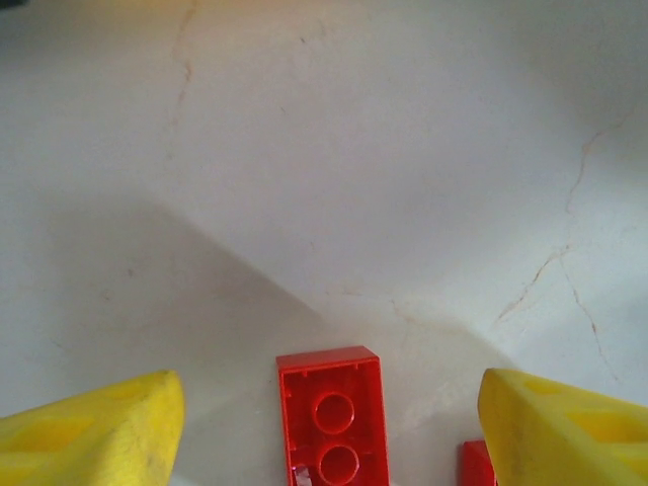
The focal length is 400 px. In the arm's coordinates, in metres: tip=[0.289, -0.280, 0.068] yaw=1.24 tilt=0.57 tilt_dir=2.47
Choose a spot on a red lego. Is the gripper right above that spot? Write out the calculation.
Red lego: pixel (331, 389)
Where the gripper would land: (309, 362)
Gap right in the image ≈ 0.007 m
Gap up in the image ≈ -0.008 m
Image right, in the arm's axes = (cos(yaw), sin(yaw)) = (cos(1.24), sin(1.24)) = (0.325, 0.946)
Image up, in the arm's axes = (-sin(yaw), cos(yaw)) = (-0.946, 0.325)
Move = gap right * image right + gap up * image up = 0.007 * (0.325, 0.946) + (-0.008) * (-0.946, 0.325) = (0.010, 0.004) m
New position = tip + move = (0.289, -0.280) + (0.010, 0.004) = (0.299, -0.276) m
Distance to move = sqrt(0.010^2 + 0.004^2) = 0.011 m
Lined up (within 0.02 m)? 0.011 < 0.02, so yes
